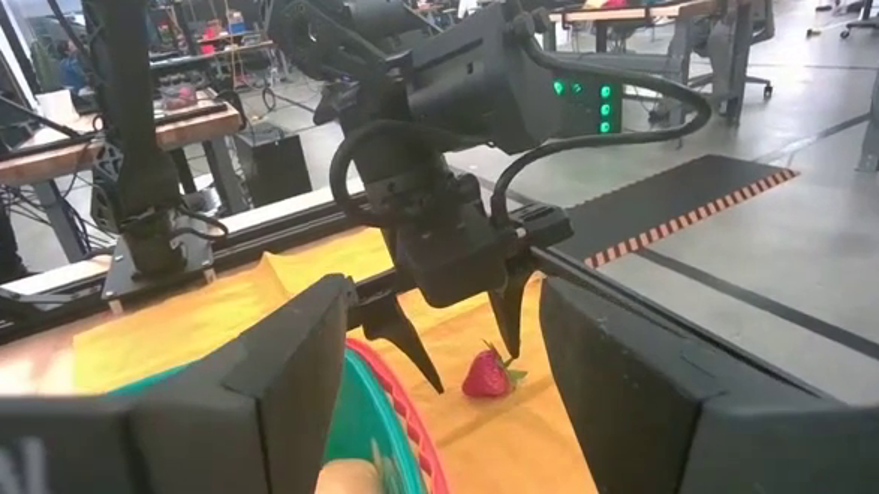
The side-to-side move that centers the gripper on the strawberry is 2.1 in right.
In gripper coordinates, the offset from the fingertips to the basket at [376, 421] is 1.0 in left, 5.1 in down and 4.1 in forward.
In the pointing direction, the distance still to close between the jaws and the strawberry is 7.6 in.
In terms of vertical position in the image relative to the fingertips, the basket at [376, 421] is further down.
